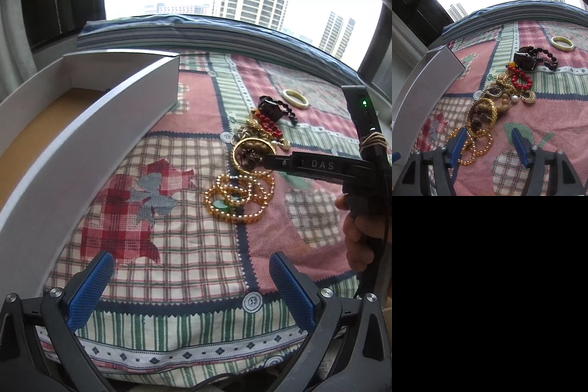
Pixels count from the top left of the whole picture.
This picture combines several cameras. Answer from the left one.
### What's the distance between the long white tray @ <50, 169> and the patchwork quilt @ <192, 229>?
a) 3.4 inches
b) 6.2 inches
b

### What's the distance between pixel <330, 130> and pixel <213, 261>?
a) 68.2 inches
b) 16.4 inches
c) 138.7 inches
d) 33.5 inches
b

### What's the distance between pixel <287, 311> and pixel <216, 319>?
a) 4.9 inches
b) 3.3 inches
b

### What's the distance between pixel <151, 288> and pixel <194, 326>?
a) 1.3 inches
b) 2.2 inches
b

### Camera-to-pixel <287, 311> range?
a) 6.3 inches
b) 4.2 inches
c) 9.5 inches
a

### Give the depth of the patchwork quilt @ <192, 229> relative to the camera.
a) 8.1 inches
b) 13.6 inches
a

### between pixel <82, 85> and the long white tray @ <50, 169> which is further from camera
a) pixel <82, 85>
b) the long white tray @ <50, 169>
a

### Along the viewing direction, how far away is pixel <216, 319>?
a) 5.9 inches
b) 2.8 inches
a

